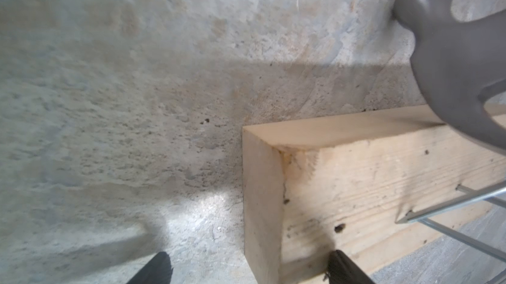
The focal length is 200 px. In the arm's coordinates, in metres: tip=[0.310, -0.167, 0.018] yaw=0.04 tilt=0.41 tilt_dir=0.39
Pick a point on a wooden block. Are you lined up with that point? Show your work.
Wooden block: at (377, 173)
Going straight down, the gripper lands at: (249, 257)
Offset right in the image ≈ 0.050 m
Offset up in the image ≈ 0.040 m
Image right, in the arm's axes = (cos(yaw), sin(yaw)) = (cos(0.04), sin(0.04)) = (0.999, 0.040)
Image up, in the arm's axes = (-sin(yaw), cos(yaw)) = (-0.040, 0.999)
Move = offset right × image right + offset up × image up = 0.050 × (0.999, 0.040) + 0.040 × (-0.040, 0.999) = (0.048, 0.042) m
New position = tip + move = (0.310, -0.167) + (0.048, 0.042) = (0.358, -0.125) m
Length of the move = √(0.048² + 0.042²) = 0.064 m
Lined up (within 0.02 m)? 0.064 ≥ 0.02, so no
